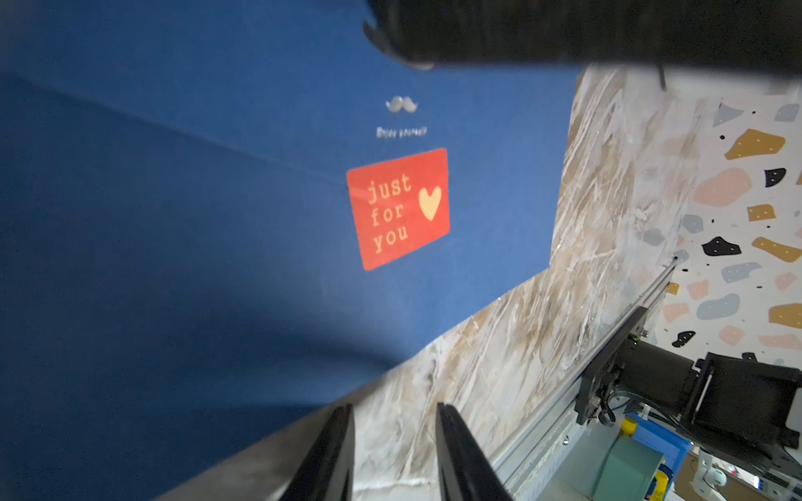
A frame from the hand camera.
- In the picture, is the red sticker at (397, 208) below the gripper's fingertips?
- no
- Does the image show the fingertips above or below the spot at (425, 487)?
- above
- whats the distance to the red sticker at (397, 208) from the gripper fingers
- approx 6.5 cm
